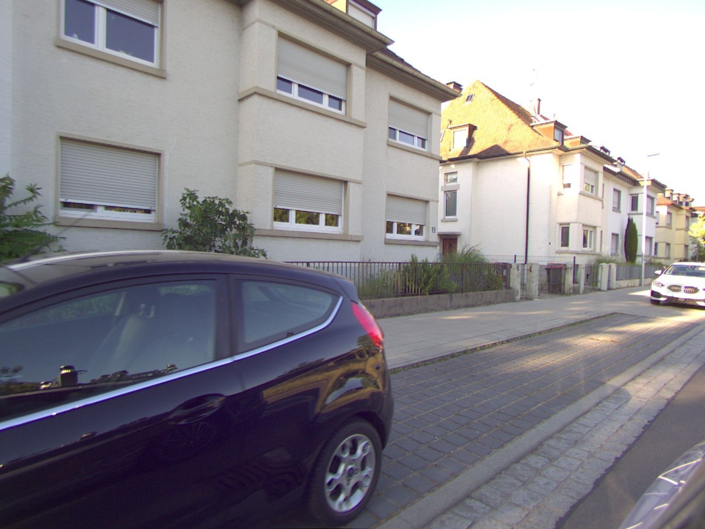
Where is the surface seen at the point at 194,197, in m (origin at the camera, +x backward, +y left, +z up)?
(-8.27, 3.06, 1.24)

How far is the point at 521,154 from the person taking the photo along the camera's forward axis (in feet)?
81.3

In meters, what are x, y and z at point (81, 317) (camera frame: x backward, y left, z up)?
(-2.66, 1.72, -0.32)

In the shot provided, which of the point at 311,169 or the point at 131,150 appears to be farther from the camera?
the point at 311,169

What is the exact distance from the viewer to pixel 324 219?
11.3 metres

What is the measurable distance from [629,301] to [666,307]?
107 cm

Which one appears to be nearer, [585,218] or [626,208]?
[585,218]

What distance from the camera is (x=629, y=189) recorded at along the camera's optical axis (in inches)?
1346

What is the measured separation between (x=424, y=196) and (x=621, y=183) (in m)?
24.3

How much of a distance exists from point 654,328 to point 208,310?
993 cm

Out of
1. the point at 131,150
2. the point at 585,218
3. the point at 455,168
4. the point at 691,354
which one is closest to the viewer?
the point at 691,354

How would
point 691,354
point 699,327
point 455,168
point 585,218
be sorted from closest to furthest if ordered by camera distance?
point 691,354, point 699,327, point 585,218, point 455,168

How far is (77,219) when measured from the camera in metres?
7.60

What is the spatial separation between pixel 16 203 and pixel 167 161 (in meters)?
2.84

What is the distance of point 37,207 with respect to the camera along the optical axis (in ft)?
23.6

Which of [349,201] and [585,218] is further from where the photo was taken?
[585,218]

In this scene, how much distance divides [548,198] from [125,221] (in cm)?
2157

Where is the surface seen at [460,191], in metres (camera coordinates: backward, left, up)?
(-26.60, -6.41, 4.23)

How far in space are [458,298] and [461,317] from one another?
6.25 feet

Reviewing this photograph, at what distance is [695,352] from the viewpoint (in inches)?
295

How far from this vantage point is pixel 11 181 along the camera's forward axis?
653 cm

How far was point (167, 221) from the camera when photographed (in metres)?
8.85

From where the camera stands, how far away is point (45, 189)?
7.26m
